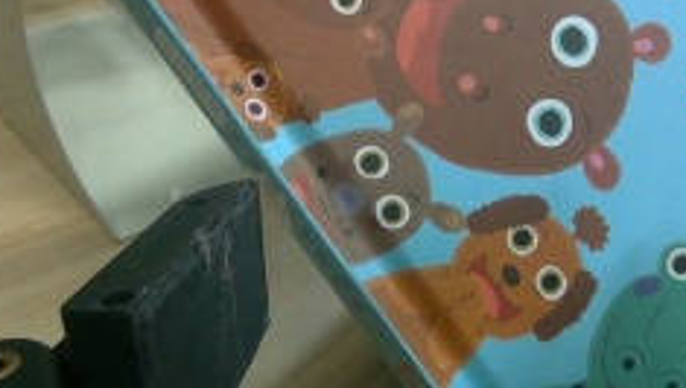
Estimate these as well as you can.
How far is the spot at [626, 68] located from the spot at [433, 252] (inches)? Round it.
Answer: 2 in
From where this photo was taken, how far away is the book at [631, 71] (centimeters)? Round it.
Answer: 12 cm
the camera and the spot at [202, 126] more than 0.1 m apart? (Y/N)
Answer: Y
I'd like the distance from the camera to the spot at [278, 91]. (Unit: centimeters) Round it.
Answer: 14 cm
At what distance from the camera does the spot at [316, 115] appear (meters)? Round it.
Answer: 0.14 m
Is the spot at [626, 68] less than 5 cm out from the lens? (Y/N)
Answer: N
